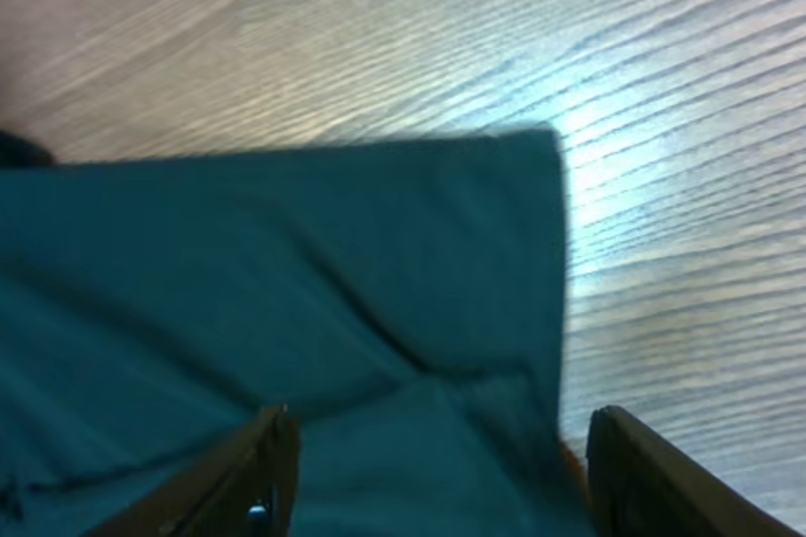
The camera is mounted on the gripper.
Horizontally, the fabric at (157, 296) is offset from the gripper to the left.
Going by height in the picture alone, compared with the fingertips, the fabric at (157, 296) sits higher.
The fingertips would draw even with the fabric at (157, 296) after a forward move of 0.23 metres.
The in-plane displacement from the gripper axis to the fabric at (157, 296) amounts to 0.19 metres left and 0.11 metres down.
